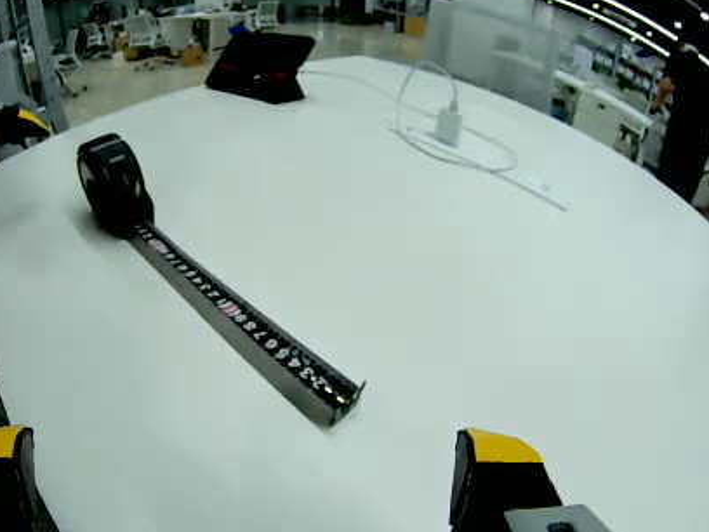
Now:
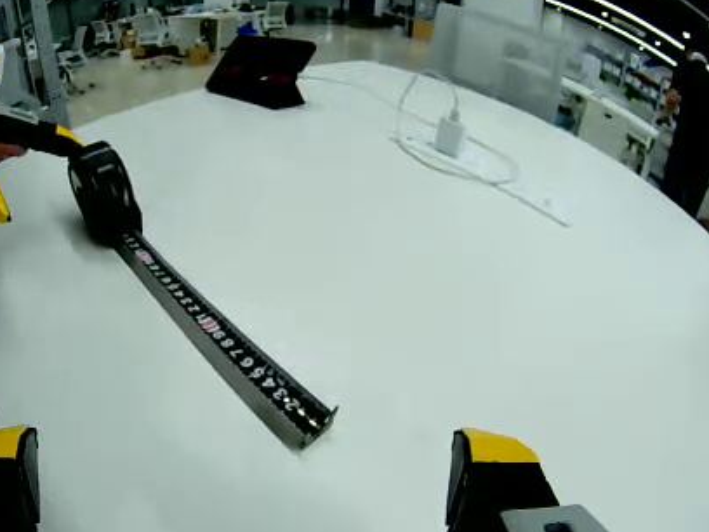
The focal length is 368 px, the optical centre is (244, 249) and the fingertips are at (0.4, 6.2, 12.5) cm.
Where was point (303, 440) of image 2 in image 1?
[332, 416]
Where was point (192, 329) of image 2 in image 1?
[212, 314]
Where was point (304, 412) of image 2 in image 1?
[332, 390]
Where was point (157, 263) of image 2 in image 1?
[172, 252]
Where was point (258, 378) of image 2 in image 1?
[283, 358]
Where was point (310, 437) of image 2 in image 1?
[339, 412]
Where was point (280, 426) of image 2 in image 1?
[308, 404]
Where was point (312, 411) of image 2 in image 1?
[339, 388]
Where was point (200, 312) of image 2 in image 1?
[220, 297]
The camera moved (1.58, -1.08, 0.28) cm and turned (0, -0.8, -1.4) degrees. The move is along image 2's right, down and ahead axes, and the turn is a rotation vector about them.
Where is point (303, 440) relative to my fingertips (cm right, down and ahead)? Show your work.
Same point in image 1: (332, 416)
Lens distortion: significant, but it mostly cancels in the depth
Corrected for the turn = (332, 416) rotated by (0, 0.8, 1.4) degrees = (333, 419)
Parallax in x = 333 - 303 = 30 px
Pixels from centre = 333 - 244 = 89 px
Depth = (focal length × move right - pixels from centre × move ahead) / parallax = (368 × 1.58 - 89 × 0.28) / 30 = (581.44 - 24.92) / 30 = 556.52 / 30 = 18.6 cm
Right of the camera ≈ 3.3 cm
Down from the camera ≈ 10.8 cm
From the fingertips = (right, down, depth) - fingertips = (3.3, 10.8, 18.6) - (0.4, 6.2, 12.5) = (2.9, 4.6, 6.1) cm
Would closing now pinch that exact spot? no
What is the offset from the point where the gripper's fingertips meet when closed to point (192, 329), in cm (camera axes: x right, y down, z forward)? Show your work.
Same point in image 1: (212, 314)
Lens distortion: small
Corrected for the turn = (212, 314) rotated by (0, 0.8, 1.4) degrees = (216, 313)
Parallax in x = 216 - 192 = 24 px
Pixels from centre = 216 - 244 = -28 px
Depth = (focal length × move right - pixels from centre × move ahead) / parallax = (368 × 1.58 - (-28) × 0.28) / 24 = (581.44 - (-7.84)) / 24 = 589.28 / 24 = 24.6 cm
Right of the camera ≈ -3.6 cm
Down from the camera ≈ 5.5 cm
From the fingertips = (right, down, depth) - fingertips = (-3.6, 5.5, 24.6) - (0.4, 6.2, 12.5) = (-4.0, -0.7, 12.1) cm
Would closing now pinch that exact spot? no
